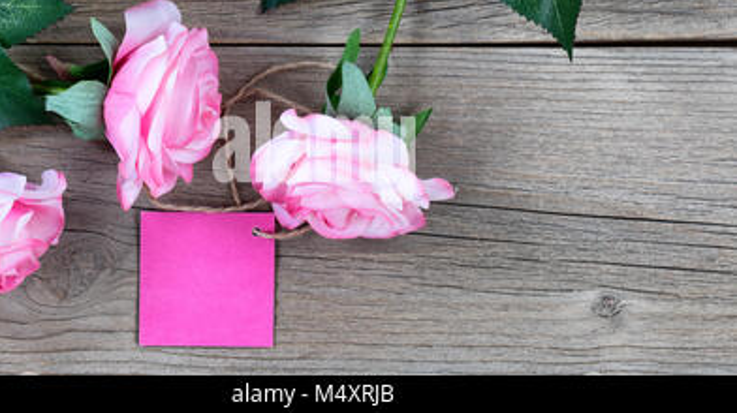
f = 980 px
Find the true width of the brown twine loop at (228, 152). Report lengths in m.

Approximately 0.060 m.

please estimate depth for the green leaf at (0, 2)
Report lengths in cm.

Approximately 47.0 cm.

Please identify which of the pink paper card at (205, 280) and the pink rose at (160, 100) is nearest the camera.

The pink rose.

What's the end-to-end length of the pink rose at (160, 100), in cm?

Approximately 8.9 cm.

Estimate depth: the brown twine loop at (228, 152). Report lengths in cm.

Approximately 50.2 cm.

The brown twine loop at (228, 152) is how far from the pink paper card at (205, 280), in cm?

Approximately 6.8 cm.

